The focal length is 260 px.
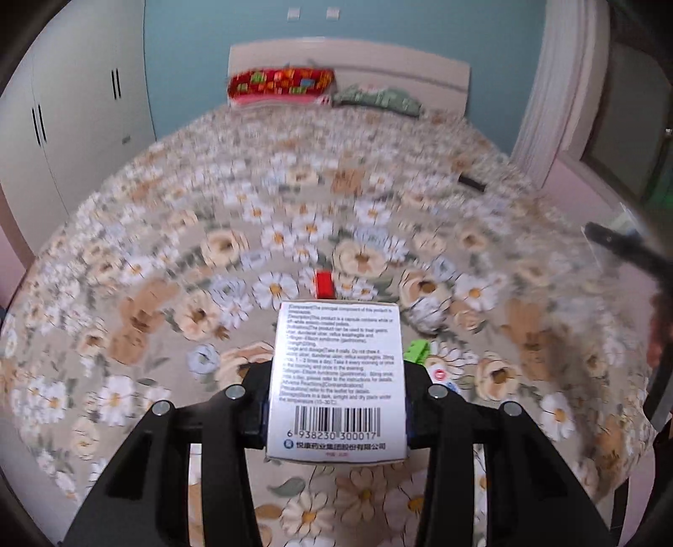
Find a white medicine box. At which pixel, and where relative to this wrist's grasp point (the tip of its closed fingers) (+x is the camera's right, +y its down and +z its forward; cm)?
[337,375], offset (0.0, -0.6, -5.6)

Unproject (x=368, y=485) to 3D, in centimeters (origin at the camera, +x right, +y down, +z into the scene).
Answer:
(2.9, 20.4, 19.4)

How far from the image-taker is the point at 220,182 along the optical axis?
1.904 ft

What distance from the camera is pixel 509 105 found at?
134.8 centimetres

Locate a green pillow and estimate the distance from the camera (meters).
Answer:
(377, 99), 1.250 meters

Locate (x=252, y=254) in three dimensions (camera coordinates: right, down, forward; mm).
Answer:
(-142, -41, 400)

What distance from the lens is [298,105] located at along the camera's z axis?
4.036ft

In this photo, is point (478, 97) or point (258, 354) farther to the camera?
point (478, 97)

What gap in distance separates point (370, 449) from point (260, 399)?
0.037 m

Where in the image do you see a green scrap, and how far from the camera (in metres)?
(417, 351), 0.288 metres

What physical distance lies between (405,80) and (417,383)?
1.988m

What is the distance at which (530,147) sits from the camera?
4.386ft

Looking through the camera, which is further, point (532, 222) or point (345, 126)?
point (345, 126)

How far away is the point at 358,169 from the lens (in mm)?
658

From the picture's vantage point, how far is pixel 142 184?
606 millimetres

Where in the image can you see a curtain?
(560, 84)

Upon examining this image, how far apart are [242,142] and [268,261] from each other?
68.7 centimetres

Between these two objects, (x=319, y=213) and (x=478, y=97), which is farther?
(x=478, y=97)

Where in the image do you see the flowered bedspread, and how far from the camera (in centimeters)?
(210, 236), 42.9 centimeters

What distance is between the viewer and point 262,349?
29.6 cm

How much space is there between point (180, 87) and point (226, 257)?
7.257ft

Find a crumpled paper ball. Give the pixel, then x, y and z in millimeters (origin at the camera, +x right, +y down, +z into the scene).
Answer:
(426, 314), at (110, 44, 313)

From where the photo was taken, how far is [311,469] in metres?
0.203
